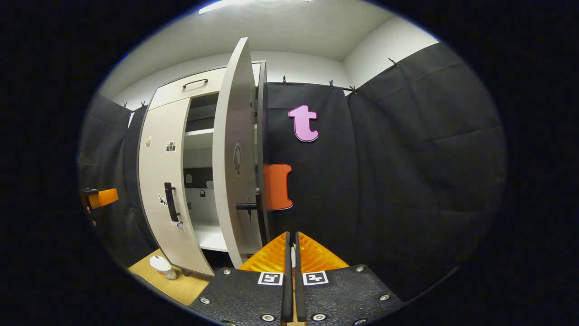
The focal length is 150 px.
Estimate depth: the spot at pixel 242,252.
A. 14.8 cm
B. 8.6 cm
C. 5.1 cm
A.
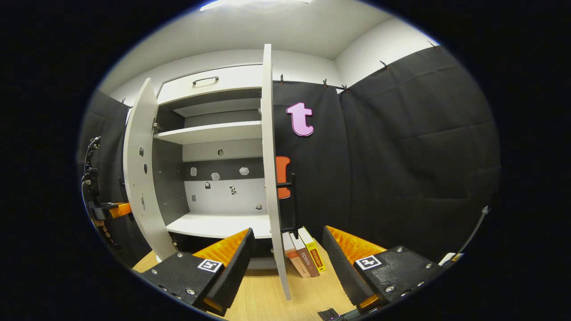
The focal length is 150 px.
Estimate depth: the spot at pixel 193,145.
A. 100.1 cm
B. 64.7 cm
B.
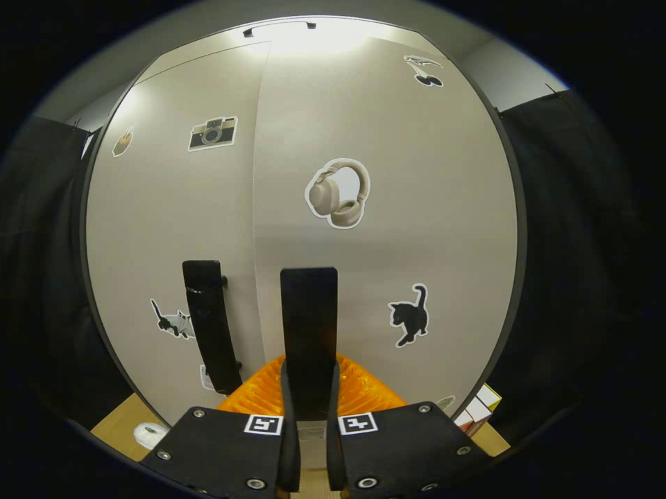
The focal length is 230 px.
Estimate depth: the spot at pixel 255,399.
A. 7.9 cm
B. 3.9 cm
A.
